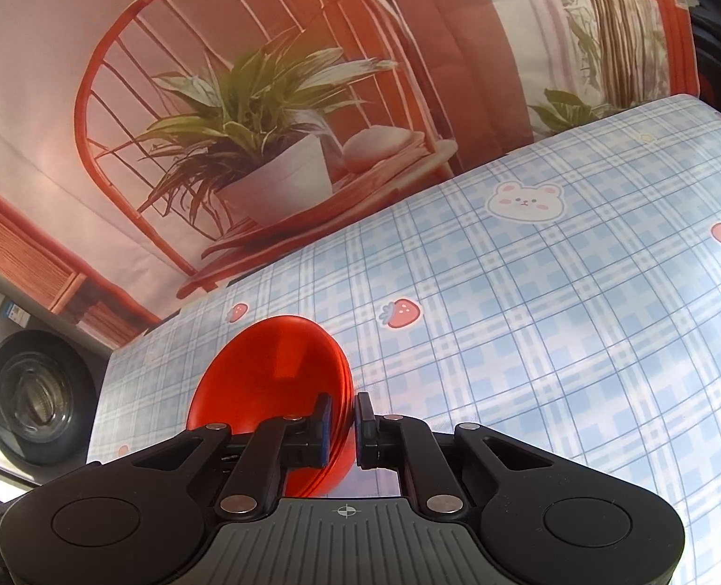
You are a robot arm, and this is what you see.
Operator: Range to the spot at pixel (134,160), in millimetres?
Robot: Close to 338 millimetres.
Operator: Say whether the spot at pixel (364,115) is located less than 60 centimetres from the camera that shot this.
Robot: Yes
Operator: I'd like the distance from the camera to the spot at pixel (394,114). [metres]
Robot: 0.375 metres from the camera.
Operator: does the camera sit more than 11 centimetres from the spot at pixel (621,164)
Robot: Yes
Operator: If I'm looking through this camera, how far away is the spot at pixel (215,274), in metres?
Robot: 0.508 metres.
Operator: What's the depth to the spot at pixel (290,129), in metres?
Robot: Roughly 0.361 metres from the viewpoint.
